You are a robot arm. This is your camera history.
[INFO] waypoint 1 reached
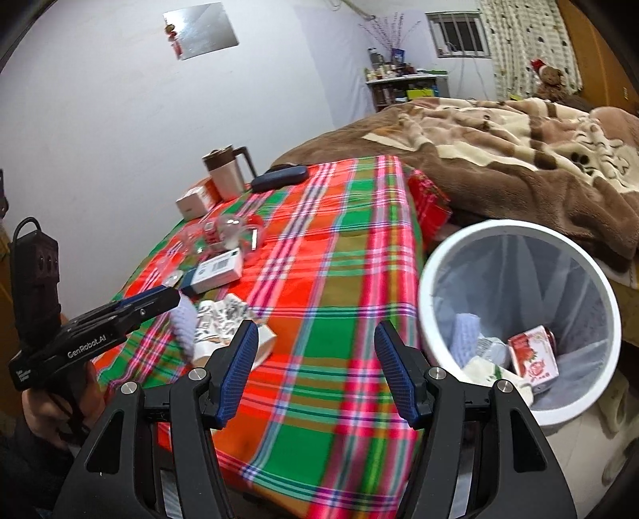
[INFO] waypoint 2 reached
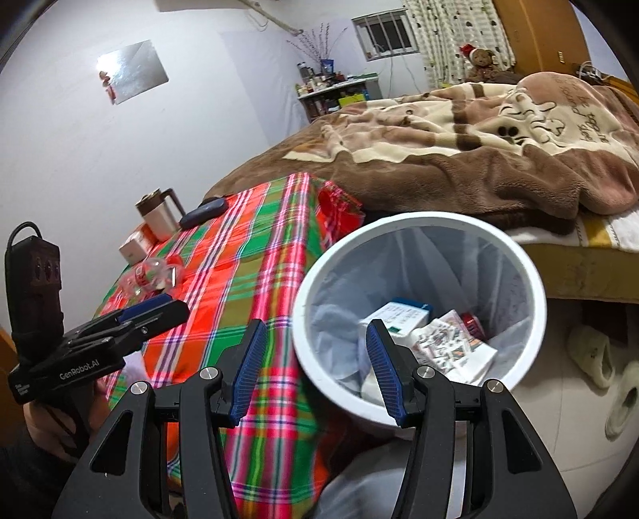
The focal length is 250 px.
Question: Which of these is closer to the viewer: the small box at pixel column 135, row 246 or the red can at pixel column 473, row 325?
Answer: The red can is the nearer one.

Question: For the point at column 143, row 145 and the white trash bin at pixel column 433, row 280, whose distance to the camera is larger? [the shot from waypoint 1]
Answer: That's the point at column 143, row 145.

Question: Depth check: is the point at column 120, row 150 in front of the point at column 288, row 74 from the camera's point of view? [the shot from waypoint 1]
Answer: Yep

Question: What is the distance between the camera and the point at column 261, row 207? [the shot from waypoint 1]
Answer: Approximately 47.8 centimetres.

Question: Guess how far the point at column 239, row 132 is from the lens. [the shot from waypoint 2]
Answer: 153.4 centimetres from the camera.

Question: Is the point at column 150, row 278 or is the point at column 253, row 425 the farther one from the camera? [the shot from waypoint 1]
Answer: The point at column 150, row 278 is more distant.

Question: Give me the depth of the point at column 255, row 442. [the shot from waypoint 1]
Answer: About 15.2 centimetres.

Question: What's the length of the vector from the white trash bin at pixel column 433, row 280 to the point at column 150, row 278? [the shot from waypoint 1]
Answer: approx 48.9 centimetres

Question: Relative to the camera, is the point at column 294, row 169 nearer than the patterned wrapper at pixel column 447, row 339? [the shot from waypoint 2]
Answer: Nope

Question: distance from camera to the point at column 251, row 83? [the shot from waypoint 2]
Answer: Estimated at 153.7 centimetres.

